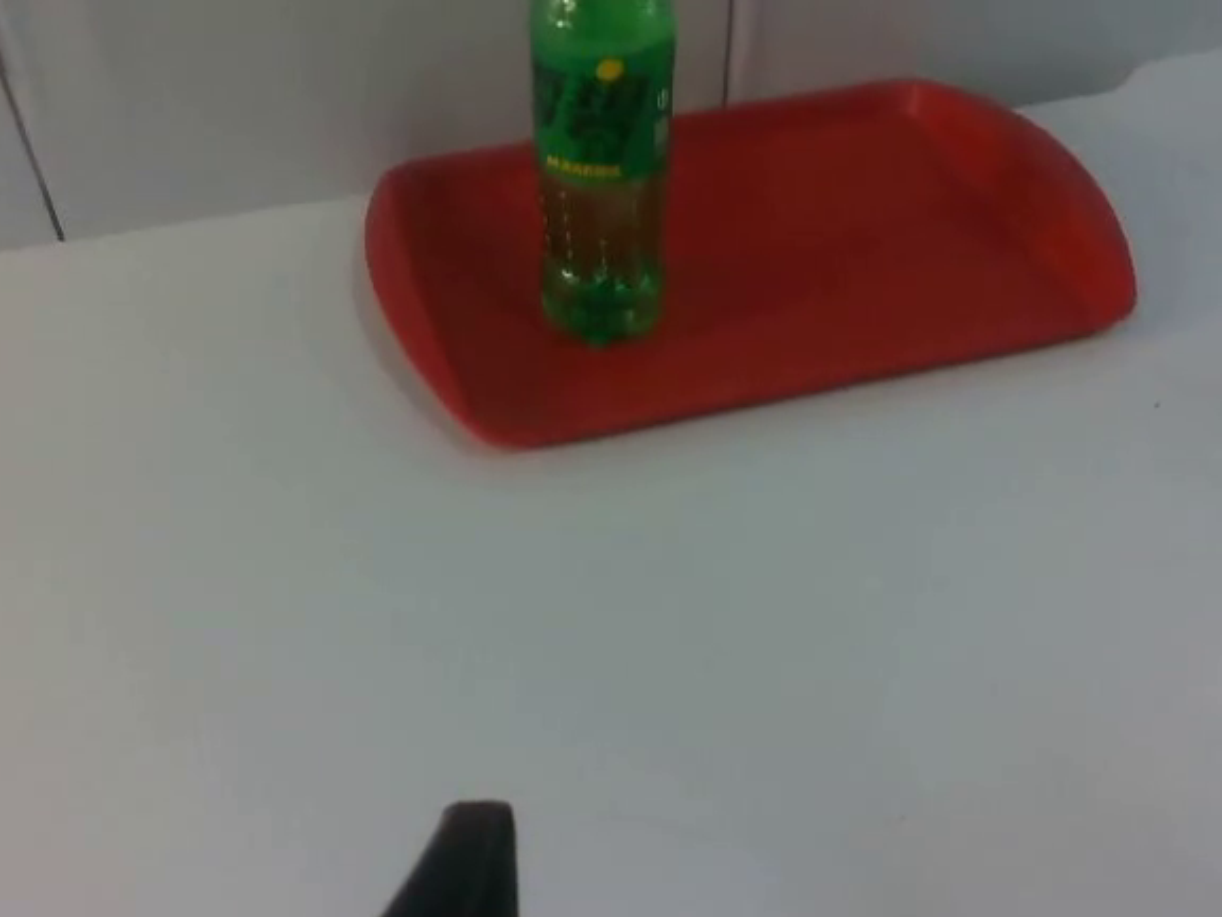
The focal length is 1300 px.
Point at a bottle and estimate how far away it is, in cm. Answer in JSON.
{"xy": [601, 52], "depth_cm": 54.0}
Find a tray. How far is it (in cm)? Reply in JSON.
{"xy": [870, 232], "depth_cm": 71.5}
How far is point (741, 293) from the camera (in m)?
0.677
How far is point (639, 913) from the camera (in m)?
0.443
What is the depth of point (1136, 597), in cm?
53.5
